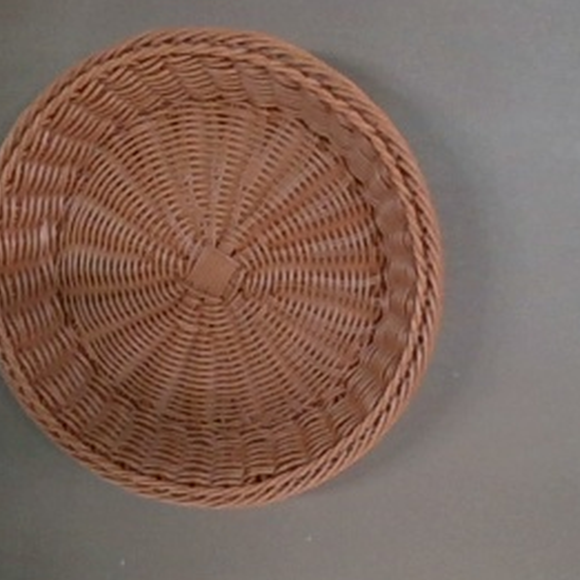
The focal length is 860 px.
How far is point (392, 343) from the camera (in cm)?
53.8
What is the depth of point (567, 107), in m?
0.533
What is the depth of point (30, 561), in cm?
64.6
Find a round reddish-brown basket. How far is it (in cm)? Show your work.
Position in the image: (210, 238)
Endpoints: (208, 30), (208, 505)
Apparent span = 505 − 30 = 475 px
Real span ≈ 29.2 cm
Distance = focal length × real span / apparent span = 860 × 29.2 / 475 = 52.9 cm
